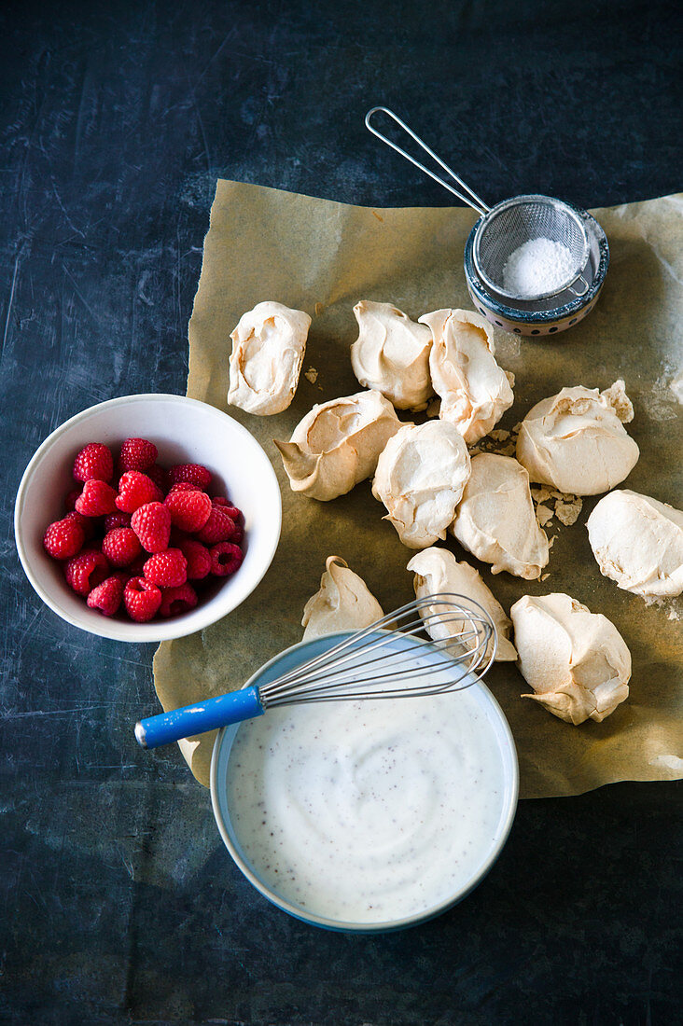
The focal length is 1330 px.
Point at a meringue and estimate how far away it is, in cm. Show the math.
Position in the image: (467, 372)
Edge pixels: (450, 310), (485, 434)
Apparent span = √((485 - 450)² + (434 - 310)²) = 129 px
Physical span ≈ 8.9 cm
Depth = focal length · physical span / apparent span = 1330 · 8.9 / 129 = 91.8 cm
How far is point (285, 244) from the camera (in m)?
0.965
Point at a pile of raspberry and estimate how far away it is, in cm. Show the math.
Position in the image: (142, 533)
Edge pixels: (65, 508), (241, 561)
Apparent span = √((241 - 65)² + (561 - 508)²) = 184 px
Physical span ≈ 11.5 cm
Depth = focal length · physical span / apparent span = 1330 · 11.5 / 184 = 83.1 cm
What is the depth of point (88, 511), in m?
0.833
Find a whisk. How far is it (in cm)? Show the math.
Position in the image: (356, 669)
Edge pixels: (138, 737), (492, 626)
Apparent span = √((492 - 138)² + (737 - 626)²) = 371 px
Physical span ≈ 22.7 cm
Depth = focal length · physical span / apparent span = 1330 · 22.7 / 371 = 81.4 cm
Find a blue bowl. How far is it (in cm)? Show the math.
Position in the image: (325, 922)
Edge pixels: (211, 773), (509, 823)
Apparent span = √((509 - 211)² + (823 - 773)²) = 302 px
Physical span ≈ 18.0 cm
Depth = focal length · physical span / apparent span = 1330 · 18.0 / 302 = 79.3 cm
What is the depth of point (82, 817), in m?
0.879
